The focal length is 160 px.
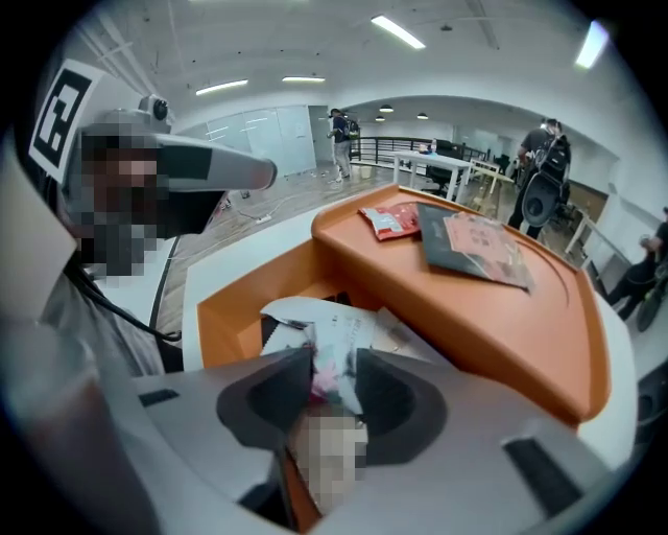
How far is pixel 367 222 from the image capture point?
132 mm

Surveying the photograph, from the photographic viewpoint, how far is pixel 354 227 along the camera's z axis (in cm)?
12.8

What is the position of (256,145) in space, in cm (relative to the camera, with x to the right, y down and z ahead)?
(-238.0, -375.6, 368.4)

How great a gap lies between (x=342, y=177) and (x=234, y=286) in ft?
14.120

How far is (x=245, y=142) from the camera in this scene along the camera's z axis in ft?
11.364

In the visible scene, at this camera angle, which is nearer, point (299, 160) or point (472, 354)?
point (472, 354)

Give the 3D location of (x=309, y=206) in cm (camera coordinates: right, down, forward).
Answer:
(-42.5, -104.8, 242.2)

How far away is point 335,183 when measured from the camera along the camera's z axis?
3.317 metres

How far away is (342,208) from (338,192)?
9.916 ft

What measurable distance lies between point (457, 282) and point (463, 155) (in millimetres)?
5880

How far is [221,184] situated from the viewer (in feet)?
0.261

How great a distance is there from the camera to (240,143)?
3396 millimetres

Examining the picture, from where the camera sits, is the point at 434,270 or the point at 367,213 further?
the point at 367,213

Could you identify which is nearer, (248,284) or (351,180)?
(248,284)

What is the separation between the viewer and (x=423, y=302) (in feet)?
0.253

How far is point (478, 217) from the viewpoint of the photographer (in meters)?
0.109

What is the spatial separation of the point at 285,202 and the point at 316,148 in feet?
12.235
